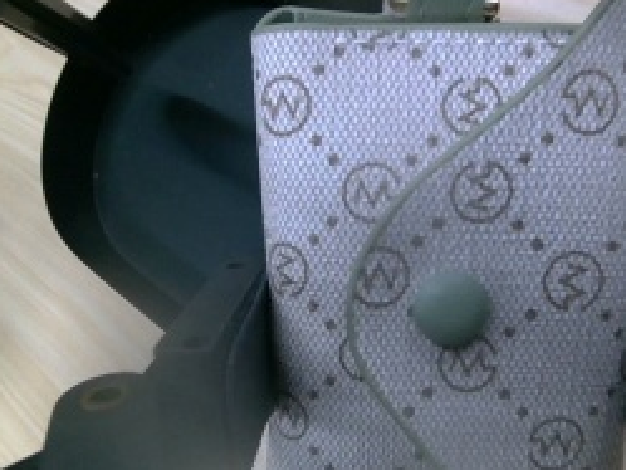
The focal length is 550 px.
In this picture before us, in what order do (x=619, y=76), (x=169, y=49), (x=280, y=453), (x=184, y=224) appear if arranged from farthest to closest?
1. (x=169, y=49)
2. (x=184, y=224)
3. (x=280, y=453)
4. (x=619, y=76)

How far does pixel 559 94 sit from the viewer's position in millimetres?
64

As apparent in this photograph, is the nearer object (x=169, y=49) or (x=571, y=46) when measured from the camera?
(x=571, y=46)

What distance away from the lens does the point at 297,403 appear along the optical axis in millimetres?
81

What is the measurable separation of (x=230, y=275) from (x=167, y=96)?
230mm

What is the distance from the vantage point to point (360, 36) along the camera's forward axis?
0.069m

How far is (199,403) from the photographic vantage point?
6.8 centimetres

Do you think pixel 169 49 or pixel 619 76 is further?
pixel 169 49

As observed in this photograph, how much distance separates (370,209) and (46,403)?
11.06 inches

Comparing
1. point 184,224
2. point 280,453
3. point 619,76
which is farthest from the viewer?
point 184,224

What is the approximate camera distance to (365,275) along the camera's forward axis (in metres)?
0.074

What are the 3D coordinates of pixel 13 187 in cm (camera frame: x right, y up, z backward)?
(-17.6, 2.8, -35.3)

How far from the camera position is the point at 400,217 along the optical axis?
0.071 meters

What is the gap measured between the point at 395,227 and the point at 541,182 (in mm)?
20

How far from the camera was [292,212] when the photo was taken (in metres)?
0.076

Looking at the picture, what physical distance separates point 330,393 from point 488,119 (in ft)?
0.143

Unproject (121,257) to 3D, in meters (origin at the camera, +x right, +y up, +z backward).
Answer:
(-0.094, -0.012, -0.289)

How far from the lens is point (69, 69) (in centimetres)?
29.9

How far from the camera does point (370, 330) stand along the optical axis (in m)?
0.075

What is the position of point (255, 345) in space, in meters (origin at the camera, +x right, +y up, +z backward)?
(-0.008, -0.016, -0.079)

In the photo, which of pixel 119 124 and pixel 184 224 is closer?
pixel 184 224
